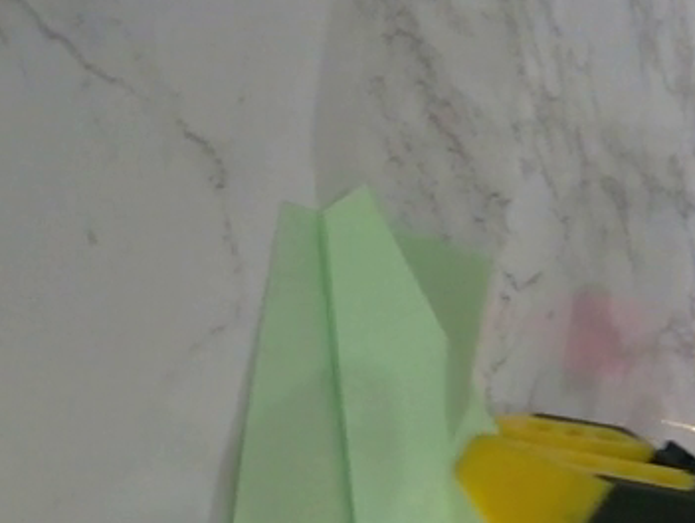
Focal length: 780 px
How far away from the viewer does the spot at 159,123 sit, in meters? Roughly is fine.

0.15 meters

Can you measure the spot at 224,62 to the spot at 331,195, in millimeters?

46 millimeters

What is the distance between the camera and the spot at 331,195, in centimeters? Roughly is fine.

19 centimeters

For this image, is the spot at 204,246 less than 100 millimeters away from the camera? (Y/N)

N

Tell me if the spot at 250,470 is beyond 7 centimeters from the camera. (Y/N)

Y

